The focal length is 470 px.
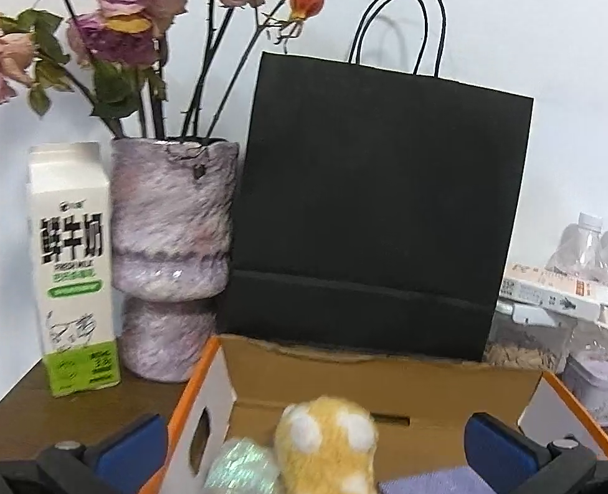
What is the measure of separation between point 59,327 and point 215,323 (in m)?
0.16

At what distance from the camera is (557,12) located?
17.98 inches

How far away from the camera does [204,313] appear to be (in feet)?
1.45

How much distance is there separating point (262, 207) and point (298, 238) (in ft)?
0.14

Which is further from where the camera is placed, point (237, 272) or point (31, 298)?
point (31, 298)

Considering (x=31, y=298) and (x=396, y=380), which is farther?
(x=31, y=298)

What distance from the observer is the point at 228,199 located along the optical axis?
428 mm

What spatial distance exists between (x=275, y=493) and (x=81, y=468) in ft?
0.65

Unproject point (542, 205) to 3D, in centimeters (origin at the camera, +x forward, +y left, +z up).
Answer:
(51.2, -28.8, 5.6)

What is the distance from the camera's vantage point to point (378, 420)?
415 millimetres

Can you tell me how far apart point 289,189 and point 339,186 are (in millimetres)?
43

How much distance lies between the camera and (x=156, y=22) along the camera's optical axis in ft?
0.97

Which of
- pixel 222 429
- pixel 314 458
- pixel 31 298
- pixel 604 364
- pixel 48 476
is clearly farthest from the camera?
pixel 31 298

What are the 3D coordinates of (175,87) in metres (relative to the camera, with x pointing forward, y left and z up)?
(0.488, 0.143, 0.181)

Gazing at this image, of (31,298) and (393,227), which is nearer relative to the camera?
(393,227)

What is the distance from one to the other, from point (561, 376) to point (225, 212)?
16.82 inches

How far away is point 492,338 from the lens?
17.58 inches

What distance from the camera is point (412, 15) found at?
467 mm

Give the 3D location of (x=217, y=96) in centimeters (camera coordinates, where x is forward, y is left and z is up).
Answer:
(48.8, 9.4, 16.7)

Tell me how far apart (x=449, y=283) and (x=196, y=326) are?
244 mm

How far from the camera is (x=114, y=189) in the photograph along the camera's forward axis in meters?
0.40

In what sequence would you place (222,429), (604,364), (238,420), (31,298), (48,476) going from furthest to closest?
(31,298), (604,364), (238,420), (222,429), (48,476)

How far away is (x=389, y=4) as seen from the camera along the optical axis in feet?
1.52
